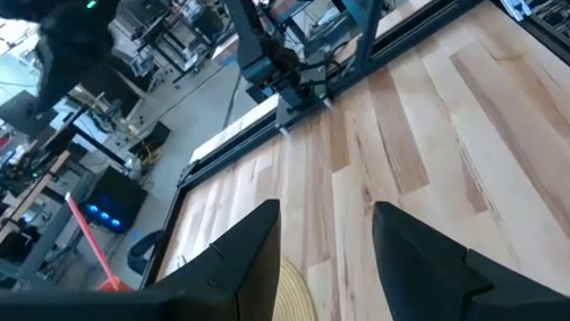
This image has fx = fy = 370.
estimated depth of pixel x=492, y=217: 35 centimetres
depth of pixel x=453, y=185: 40 centimetres
distance from camera to pixel x=67, y=76: 42 centimetres
